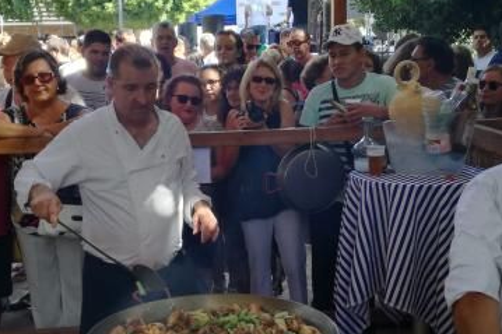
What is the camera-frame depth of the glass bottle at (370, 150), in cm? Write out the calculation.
Edges: (367, 118), (372, 175)
True span across the line of sight ≈ 28.0 cm
Apparent span = √((372 - 367)² + (175 - 118)²) = 57 px
Focal length ≈ 740 px
Depth = focal length · true span / apparent span = 740 · 28.0 / 57 = 363.5 cm
